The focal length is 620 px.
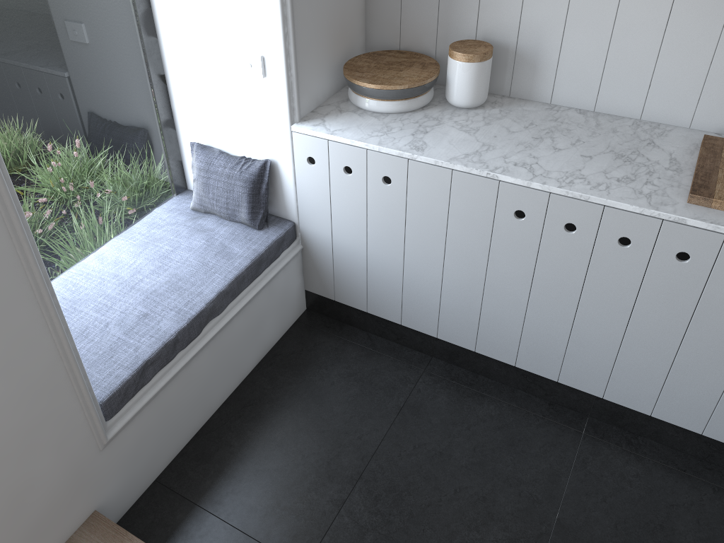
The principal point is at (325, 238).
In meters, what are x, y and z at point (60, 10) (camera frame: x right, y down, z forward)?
(-0.84, -0.72, 1.98)

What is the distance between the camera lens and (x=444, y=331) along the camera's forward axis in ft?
7.81

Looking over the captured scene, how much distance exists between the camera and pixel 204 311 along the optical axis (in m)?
2.11

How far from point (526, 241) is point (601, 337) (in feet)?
1.34

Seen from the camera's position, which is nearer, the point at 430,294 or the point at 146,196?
the point at 430,294

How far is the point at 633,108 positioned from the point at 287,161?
48.4 inches

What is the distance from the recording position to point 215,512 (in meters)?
2.01

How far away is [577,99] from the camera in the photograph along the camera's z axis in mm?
2229

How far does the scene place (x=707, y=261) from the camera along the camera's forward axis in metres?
1.71

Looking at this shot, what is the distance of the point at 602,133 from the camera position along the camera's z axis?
6.86 feet

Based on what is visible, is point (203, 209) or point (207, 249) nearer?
point (207, 249)

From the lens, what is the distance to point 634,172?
1.88 m

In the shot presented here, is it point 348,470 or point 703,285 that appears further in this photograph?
point 348,470

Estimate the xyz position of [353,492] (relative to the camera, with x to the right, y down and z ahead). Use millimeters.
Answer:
(94, 831, 2040)

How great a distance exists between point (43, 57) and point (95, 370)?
1.00 metres

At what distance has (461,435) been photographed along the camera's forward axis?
86.6 inches

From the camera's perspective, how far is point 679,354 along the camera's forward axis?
1.91 m

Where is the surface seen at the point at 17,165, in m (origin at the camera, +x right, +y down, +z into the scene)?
(-0.99, -0.23, 2.00)

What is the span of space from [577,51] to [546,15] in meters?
0.16

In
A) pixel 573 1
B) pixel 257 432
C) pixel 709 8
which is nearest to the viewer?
pixel 709 8

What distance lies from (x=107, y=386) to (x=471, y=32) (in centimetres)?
174

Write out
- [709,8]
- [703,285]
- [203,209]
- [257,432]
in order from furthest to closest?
[203,209], [257,432], [709,8], [703,285]

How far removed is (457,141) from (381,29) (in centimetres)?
68
